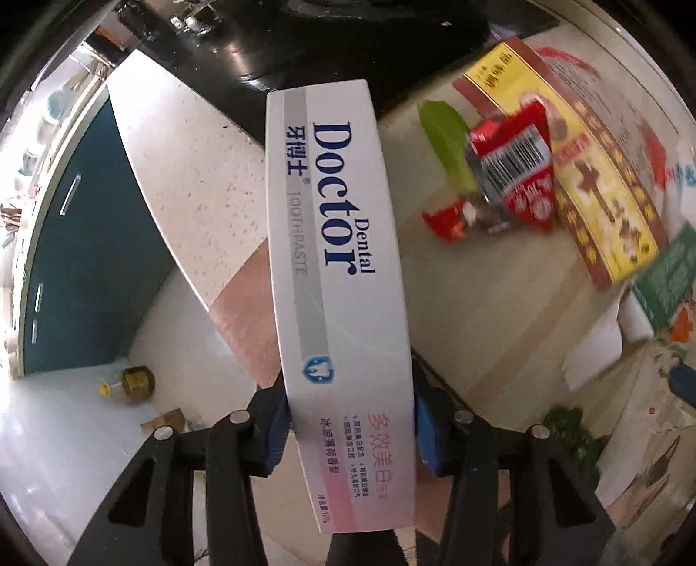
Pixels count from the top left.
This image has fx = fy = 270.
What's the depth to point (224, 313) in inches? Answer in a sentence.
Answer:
The camera's distance to point (224, 313) comes out to 5.4 inches.
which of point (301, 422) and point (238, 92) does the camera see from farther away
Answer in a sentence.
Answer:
Checking point (301, 422) against point (238, 92), the farther from the camera turns out to be point (238, 92).
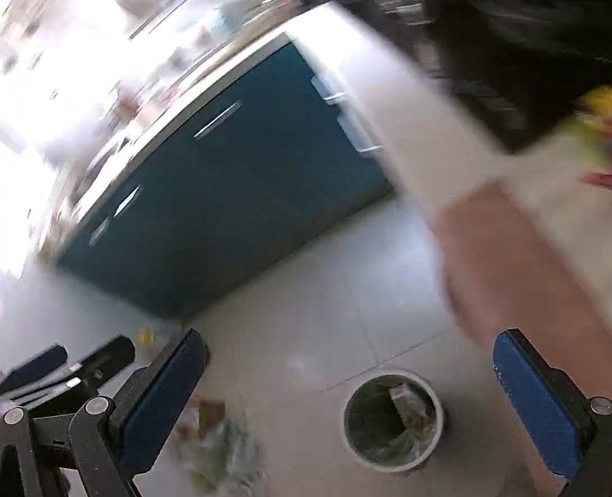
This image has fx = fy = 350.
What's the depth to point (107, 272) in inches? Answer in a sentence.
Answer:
The camera's distance to point (107, 272) comes out to 48.2 inches.
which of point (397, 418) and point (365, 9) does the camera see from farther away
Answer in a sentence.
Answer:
Checking point (397, 418) against point (365, 9), the farther from the camera turns out to be point (397, 418).
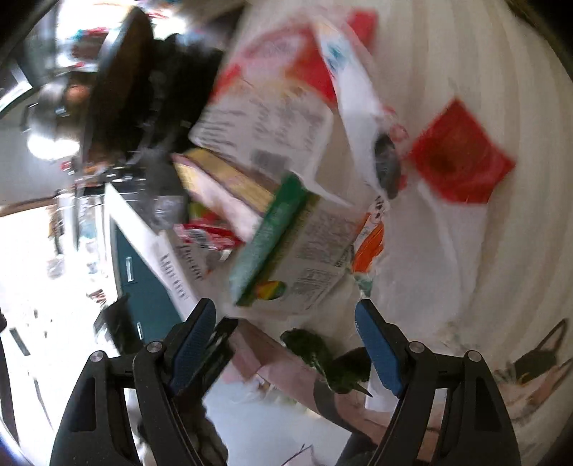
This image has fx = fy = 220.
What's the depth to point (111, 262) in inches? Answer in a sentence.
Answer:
The camera's distance to point (111, 262) comes out to 28.8 inches.
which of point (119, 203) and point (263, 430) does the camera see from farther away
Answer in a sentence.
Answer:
Checking point (119, 203) against point (263, 430), the farther from the camera turns out to be point (263, 430).
